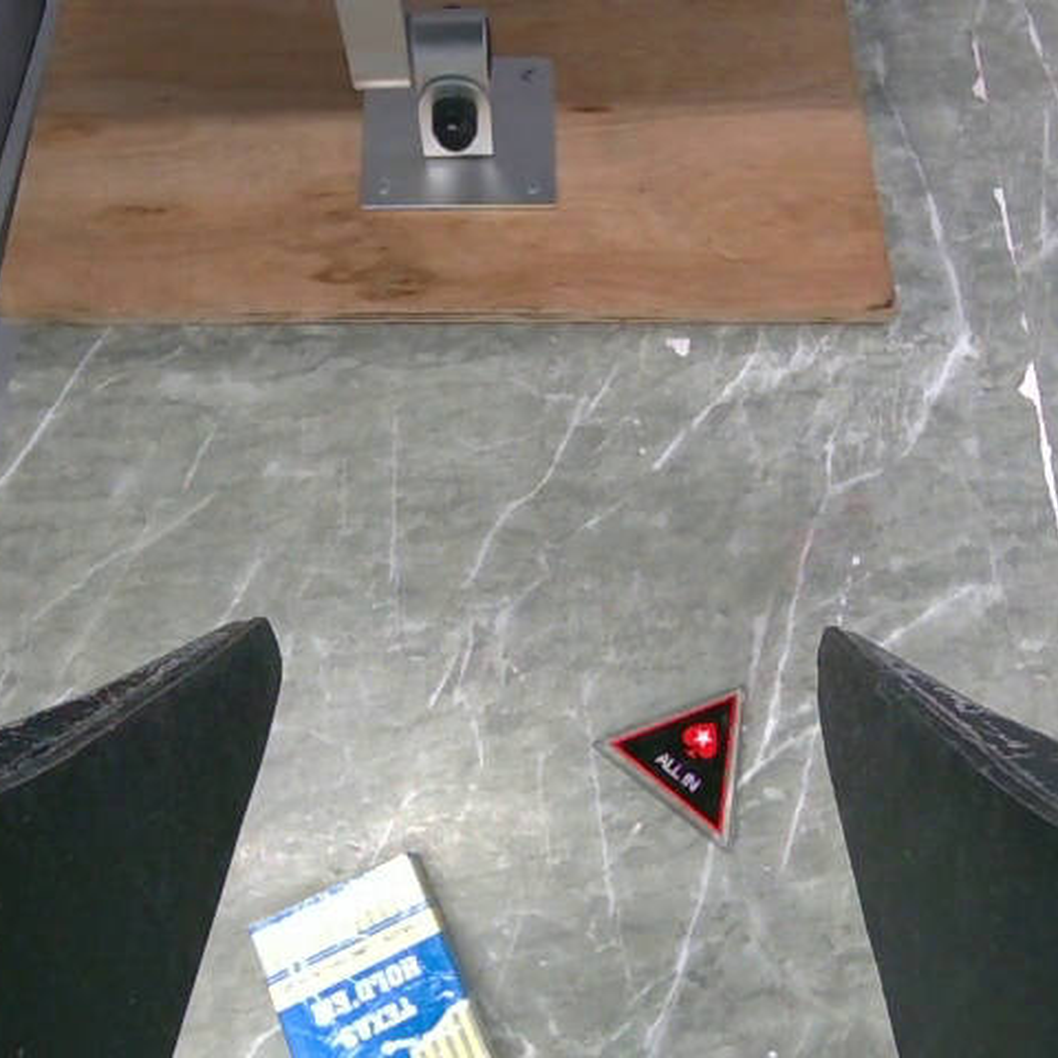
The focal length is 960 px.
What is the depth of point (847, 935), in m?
0.382
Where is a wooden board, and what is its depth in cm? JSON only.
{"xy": [190, 219], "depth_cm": 47.3}
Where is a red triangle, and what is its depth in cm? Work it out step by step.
Location: (677, 750)
Endpoints: (610, 756), (735, 768)
Span in pixels = sqrt((735 - 610)^2 + (768 - 756)^2) = 126 px
Physical span ≈ 5.2 cm
Distance = focal length * physical span / span in pixels = 960 * 5.2 / 126 = 39.6 cm
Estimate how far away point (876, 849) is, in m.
0.119
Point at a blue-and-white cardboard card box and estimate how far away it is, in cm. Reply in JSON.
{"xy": [366, 986], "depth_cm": 35.0}
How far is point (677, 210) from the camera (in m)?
0.491
